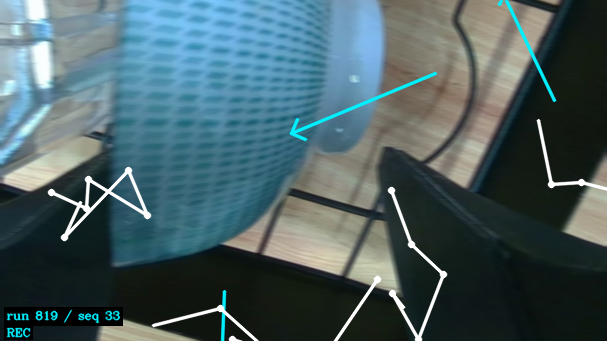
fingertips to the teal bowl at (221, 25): 0.06 m
